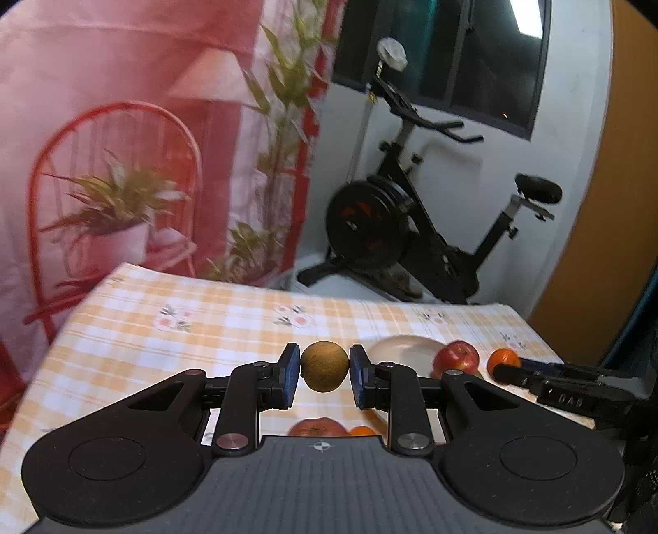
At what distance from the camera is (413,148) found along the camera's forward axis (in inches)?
59.13

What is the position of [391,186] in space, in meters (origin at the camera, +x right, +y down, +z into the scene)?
(0.313, -0.417, 1.331)

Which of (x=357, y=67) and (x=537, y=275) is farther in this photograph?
(x=357, y=67)

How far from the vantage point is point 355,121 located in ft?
5.076

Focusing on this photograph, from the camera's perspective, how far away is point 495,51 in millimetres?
1107

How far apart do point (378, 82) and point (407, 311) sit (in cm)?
109.0

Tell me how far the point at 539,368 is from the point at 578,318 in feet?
2.346

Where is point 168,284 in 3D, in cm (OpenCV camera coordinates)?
(-27.5, 1.1, 50.1)

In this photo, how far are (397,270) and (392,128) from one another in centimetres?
80.5

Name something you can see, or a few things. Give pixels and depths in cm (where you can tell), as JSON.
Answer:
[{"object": "plate", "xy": [401, 345], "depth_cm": 45.1}, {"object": "tangerine", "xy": [362, 431]}, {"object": "large red apple", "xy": [317, 427], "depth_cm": 25.9}, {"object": "exercise bike", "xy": [415, 230], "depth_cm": 139.6}, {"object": "checked tablecloth", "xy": [165, 349], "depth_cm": 36.9}, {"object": "small brown round fruit", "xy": [324, 366], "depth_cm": 14.6}]

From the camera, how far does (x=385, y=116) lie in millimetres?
1550

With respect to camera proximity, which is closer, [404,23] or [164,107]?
[164,107]

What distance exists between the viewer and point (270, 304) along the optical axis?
0.512 meters

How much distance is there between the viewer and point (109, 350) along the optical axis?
0.336 meters

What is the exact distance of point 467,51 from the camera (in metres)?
1.205

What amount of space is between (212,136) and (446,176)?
3.975 feet

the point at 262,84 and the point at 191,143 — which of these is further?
the point at 262,84

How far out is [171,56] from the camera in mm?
418
